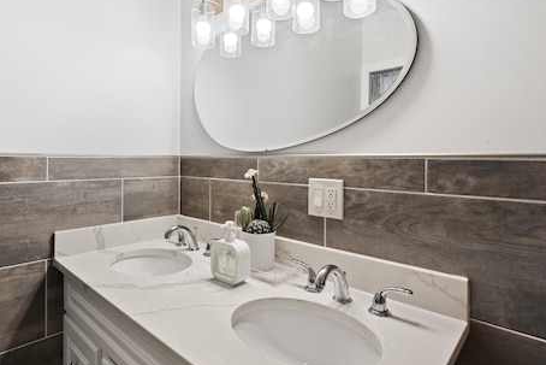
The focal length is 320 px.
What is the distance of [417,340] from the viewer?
72cm

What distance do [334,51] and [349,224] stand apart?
530 mm

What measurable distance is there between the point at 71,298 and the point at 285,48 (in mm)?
1145

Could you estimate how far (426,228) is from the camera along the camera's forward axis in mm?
842

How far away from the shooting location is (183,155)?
1489mm

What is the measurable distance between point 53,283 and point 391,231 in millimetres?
1157

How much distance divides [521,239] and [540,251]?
0.04 m

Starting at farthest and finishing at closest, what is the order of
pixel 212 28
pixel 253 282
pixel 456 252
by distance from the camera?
pixel 212 28 > pixel 253 282 > pixel 456 252

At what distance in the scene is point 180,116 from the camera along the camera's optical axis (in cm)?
148

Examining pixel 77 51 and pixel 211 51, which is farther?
pixel 211 51

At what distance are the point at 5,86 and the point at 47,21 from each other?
278 mm

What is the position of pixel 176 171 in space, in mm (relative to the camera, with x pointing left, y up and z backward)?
(465, 55, -1494)

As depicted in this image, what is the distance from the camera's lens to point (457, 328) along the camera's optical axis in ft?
2.52

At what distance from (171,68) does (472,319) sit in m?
1.41

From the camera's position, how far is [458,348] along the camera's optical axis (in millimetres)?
719

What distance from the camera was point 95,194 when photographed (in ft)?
3.98

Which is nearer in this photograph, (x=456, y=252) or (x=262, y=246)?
(x=456, y=252)

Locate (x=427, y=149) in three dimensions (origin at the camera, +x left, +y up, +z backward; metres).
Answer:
(-0.38, 0.09, -0.84)

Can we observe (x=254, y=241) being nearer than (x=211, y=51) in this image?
Yes

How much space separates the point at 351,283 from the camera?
0.96 m

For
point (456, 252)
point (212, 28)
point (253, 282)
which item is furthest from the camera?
point (212, 28)

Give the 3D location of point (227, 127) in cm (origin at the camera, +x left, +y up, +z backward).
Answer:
(19, 23, -130)

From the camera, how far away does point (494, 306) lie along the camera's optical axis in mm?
772
